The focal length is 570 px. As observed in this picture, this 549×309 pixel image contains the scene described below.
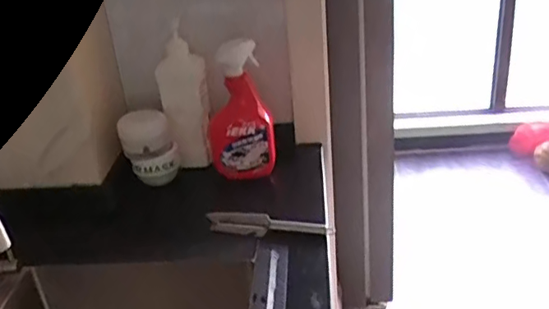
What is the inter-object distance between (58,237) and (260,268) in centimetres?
42.7

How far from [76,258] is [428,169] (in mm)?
1586

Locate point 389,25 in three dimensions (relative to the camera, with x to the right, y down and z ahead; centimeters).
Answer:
(24.4, -27.2, 120.9)

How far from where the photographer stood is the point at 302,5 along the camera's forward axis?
97.9 centimetres

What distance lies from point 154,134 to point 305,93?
29.1 centimetres

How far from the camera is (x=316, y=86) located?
1068mm

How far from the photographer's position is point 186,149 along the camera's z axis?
1044 mm

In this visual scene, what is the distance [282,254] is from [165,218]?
0.298 meters

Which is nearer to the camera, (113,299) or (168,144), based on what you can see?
(113,299)

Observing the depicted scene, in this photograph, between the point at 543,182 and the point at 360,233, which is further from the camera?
the point at 543,182

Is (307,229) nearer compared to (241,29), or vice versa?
(307,229)

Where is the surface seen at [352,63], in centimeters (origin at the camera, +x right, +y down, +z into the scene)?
(19.0, -22.2, 140.1)

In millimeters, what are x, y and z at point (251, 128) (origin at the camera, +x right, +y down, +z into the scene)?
(-40, -44, 980)

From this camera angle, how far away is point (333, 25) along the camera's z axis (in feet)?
4.601

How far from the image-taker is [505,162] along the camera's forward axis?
211.5cm

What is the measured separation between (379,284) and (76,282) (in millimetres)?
975

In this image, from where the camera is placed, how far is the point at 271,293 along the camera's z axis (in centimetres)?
77.3

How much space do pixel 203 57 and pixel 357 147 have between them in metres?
0.620

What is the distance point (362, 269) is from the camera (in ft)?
5.215

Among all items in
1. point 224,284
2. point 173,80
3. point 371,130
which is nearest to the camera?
point 224,284

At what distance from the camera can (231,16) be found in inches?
42.37

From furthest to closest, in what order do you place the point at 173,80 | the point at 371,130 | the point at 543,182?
the point at 543,182, the point at 371,130, the point at 173,80

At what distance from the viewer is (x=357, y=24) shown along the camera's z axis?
4.289 ft
